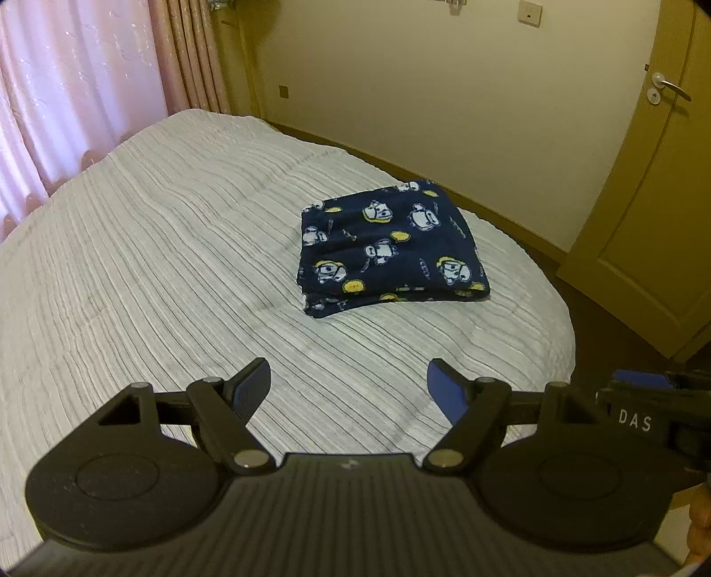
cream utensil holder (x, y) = Not visible
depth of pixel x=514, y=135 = 1163 mm
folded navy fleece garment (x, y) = x=391, y=248
